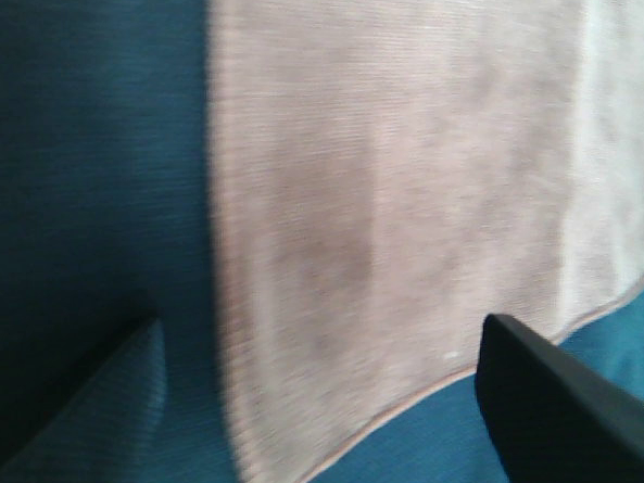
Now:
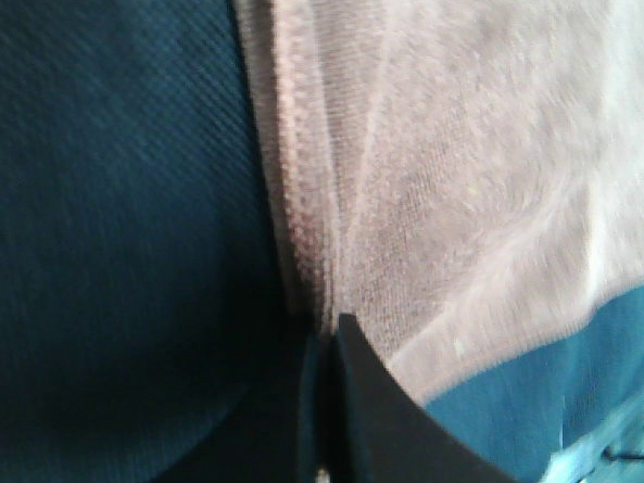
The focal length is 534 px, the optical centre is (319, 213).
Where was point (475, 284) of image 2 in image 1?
[466, 300]
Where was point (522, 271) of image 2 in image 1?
[505, 294]
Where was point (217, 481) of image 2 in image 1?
on the gripper
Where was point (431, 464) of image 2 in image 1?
on the gripper
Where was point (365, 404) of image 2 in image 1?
on the gripper
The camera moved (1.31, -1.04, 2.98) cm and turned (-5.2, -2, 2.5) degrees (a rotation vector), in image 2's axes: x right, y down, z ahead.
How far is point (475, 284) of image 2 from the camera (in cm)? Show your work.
Match in image 1: (466, 300)
Lens distortion: small
With the camera's turn undone = (466, 300) rotated by (5.2, 2, -2.5) degrees = (487, 245)
Disparity in y = 245 - 284 = -39 px
Pixels from centre = 245 - 213 = 32 px
Depth = (focal length * move down - pixels from centre * move ahead) / disparity = (534 * (-1.04) - 32 * 2.98) / (-39) = (-555.36 - 95.36) / (-39) = -650.72 / (-39) = 16.7 cm
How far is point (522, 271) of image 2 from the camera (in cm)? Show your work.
Match in image 1: (505, 294)
Lens distortion: small
With the camera's turn undone = (505, 294) rotated by (5.2, 2, -2.5) degrees = (527, 237)
Disparity in y = 237 - 271 = -34 px
Pixels from centre = 237 - 213 = 24 px
Depth = (focal length * move down - pixels from centre * move ahead) / disparity = (534 * (-1.04) - 24 * 2.98) / (-34) = (-555.36 - 71.52) / (-34) = -626.88 / (-34) = 18.4 cm
